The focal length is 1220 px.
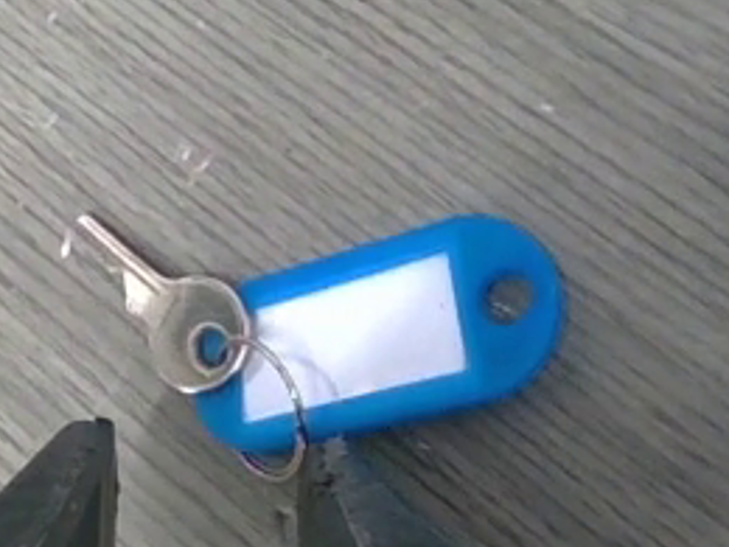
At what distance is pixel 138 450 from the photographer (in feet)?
0.53

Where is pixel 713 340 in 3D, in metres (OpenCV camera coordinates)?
(0.037, 0.007, 0.137)

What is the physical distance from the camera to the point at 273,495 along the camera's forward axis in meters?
0.15

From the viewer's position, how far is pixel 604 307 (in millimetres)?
141

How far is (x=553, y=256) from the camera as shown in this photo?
0.469ft

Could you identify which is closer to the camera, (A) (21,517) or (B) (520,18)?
(A) (21,517)

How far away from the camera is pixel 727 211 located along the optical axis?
13.7 cm

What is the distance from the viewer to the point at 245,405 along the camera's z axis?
5.85 inches

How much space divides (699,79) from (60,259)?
0.09m

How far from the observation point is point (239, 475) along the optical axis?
0.513ft

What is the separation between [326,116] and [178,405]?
0.140 ft

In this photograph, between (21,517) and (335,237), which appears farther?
(335,237)

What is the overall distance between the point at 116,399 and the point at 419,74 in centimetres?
5.9

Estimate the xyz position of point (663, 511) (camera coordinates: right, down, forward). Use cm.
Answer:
(3.3, 2.7, 13.9)

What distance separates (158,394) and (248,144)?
35 mm

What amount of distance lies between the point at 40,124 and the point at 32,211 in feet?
0.04

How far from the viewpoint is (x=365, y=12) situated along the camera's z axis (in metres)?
0.15

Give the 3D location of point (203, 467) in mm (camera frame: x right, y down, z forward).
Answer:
(-22, 26, 158)

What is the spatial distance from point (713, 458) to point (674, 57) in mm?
44

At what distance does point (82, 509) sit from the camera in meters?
0.11

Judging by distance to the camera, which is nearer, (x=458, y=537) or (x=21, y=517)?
(x=21, y=517)
